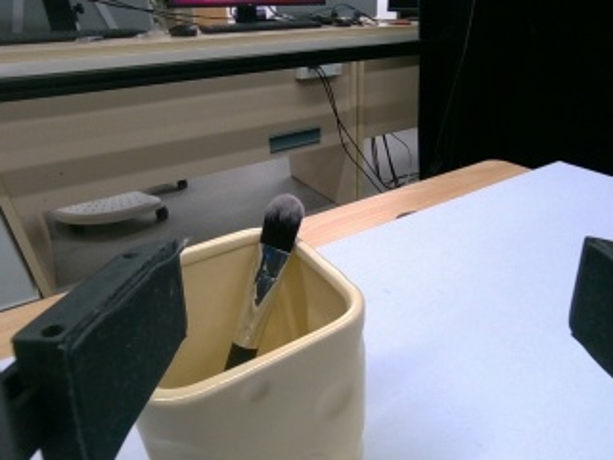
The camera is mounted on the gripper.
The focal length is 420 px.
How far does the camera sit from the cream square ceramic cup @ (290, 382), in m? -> Depth: 0.130 metres.
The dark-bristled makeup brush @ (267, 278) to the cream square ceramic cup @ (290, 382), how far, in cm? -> Straight line: 6.0 centimetres.
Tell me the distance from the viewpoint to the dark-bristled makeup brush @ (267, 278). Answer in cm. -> It's about 18.3 centimetres away.
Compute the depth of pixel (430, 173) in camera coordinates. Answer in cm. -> Roughly 159.4 centimetres.
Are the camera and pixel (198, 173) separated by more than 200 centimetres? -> No
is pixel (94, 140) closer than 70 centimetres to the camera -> No
